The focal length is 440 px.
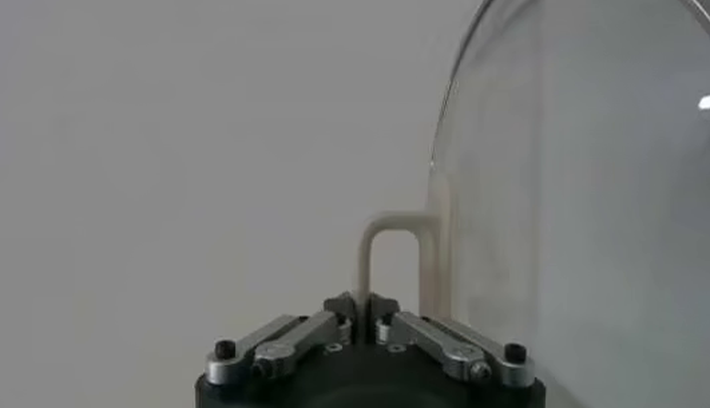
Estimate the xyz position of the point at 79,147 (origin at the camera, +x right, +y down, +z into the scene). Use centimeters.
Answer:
(-35.6, -7.2, 54.7)

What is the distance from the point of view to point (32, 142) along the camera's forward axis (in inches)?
21.60

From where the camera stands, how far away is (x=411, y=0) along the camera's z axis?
539 mm

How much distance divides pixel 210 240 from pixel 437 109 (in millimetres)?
329

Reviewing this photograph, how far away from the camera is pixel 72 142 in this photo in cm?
54.7

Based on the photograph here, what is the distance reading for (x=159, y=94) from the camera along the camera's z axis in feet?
1.771

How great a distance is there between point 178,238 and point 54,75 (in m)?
0.265

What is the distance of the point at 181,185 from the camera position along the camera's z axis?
54.5cm

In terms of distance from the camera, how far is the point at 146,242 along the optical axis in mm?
548

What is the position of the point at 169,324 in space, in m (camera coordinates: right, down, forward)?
(-0.239, 0.154, 0.553)

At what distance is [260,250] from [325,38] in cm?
27.5

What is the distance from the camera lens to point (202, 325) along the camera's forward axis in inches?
21.77

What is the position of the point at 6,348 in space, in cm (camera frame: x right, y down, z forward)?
(-46.8, 19.3, 56.3)

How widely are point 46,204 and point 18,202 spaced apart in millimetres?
41

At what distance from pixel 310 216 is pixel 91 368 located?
0.353m

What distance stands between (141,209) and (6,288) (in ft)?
0.722

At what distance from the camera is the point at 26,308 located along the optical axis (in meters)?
0.559

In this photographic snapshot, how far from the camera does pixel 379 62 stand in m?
0.541
